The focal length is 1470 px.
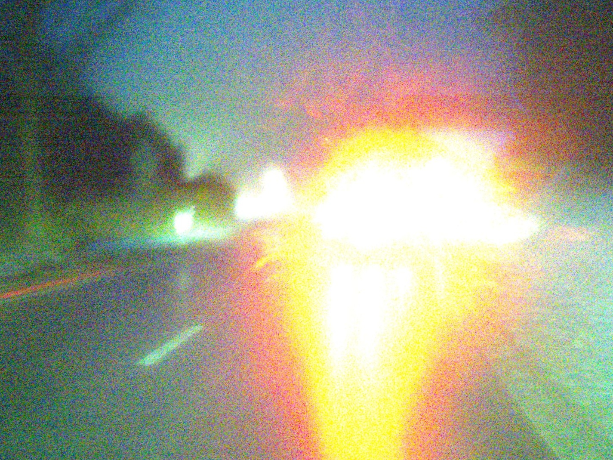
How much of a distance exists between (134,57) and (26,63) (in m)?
7.30

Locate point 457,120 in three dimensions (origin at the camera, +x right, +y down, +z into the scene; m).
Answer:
(7.57, -5.43, 73.52)

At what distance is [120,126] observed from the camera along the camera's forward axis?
251 ft

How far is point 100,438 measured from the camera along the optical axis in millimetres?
9116

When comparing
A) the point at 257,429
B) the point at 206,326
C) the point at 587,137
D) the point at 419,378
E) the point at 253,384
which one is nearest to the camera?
the point at 257,429

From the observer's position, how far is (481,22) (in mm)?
42863

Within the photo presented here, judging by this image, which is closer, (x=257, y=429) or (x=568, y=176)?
(x=257, y=429)

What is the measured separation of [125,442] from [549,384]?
12.6 ft

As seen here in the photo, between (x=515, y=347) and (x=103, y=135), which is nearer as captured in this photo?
(x=515, y=347)

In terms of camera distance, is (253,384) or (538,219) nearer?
(253,384)

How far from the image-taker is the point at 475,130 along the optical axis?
2899 inches

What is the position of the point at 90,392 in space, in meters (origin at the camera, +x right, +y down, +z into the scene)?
(-1.61, 1.21, 11.05)

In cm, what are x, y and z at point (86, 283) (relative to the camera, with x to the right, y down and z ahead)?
(-358, 86, 2399)

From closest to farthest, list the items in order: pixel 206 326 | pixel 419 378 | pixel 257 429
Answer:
pixel 257 429, pixel 419 378, pixel 206 326

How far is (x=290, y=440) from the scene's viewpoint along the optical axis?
9148 mm

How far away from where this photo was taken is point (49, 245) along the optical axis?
31317mm

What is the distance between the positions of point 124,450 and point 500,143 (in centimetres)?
5778

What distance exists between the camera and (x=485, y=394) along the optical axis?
11384mm

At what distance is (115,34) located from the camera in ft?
118

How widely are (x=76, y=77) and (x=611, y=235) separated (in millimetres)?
13756

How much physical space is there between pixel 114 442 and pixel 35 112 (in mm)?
23277

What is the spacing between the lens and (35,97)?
1234 inches

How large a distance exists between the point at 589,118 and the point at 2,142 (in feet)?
82.9
